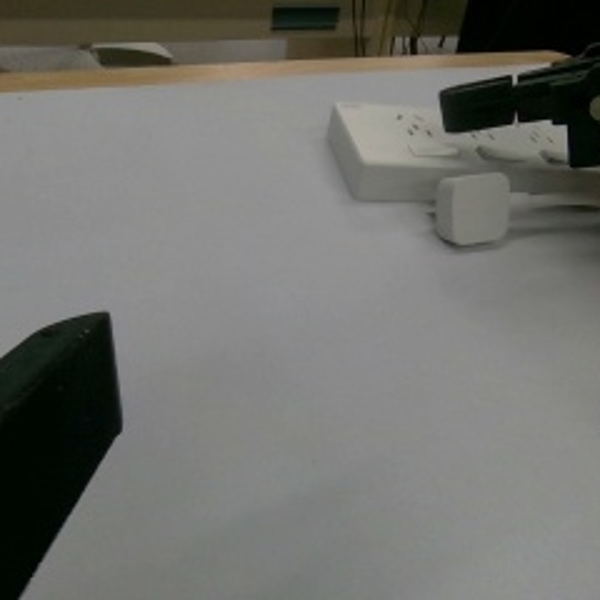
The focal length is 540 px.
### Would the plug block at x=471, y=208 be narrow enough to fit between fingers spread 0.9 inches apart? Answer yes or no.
No.

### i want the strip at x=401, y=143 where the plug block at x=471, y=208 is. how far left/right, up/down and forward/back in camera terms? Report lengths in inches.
Right: 1.2 inches, down: 1.8 inches, back: 1.7 inches.

